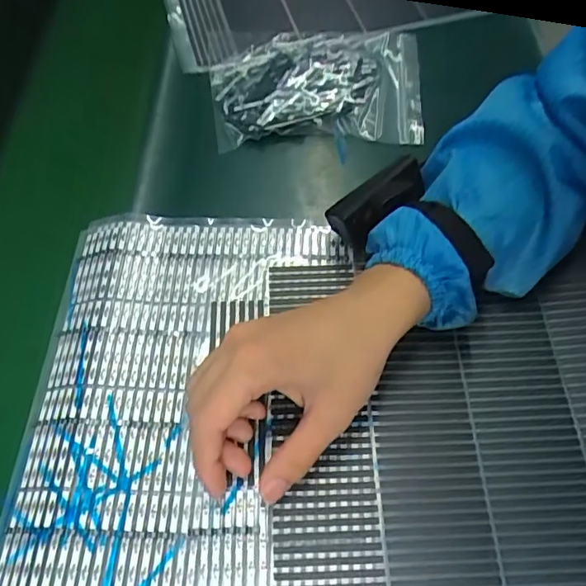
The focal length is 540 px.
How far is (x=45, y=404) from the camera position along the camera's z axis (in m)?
0.351

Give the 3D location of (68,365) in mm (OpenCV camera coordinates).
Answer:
(-149, 48, 356)

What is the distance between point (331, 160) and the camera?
446 mm

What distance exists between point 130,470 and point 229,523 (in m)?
0.069

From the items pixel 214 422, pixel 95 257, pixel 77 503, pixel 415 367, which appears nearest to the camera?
pixel 214 422

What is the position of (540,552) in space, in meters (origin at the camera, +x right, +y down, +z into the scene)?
(0.138, 0.145, 0.300)

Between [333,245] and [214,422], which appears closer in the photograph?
[214,422]

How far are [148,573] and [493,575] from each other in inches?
7.47

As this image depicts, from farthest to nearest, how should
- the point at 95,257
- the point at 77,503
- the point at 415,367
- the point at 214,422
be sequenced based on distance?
the point at 95,257 > the point at 415,367 > the point at 77,503 > the point at 214,422

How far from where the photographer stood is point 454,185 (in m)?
0.346

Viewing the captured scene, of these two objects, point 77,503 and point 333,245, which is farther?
point 333,245

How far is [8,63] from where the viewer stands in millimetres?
581

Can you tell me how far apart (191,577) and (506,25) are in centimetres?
57.5

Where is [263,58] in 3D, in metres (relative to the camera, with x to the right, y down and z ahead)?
(-0.027, -0.218, 0.496)

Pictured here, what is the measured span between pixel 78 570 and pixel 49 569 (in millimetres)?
16

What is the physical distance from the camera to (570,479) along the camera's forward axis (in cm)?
31.7

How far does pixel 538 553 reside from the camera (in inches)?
11.79

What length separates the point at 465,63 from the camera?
0.540m

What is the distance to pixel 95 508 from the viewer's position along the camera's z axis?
31.1cm

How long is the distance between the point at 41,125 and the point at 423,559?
0.576 m

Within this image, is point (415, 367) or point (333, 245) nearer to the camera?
point (415, 367)

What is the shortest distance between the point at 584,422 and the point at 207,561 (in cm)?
24.0

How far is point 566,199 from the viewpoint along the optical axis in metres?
0.345
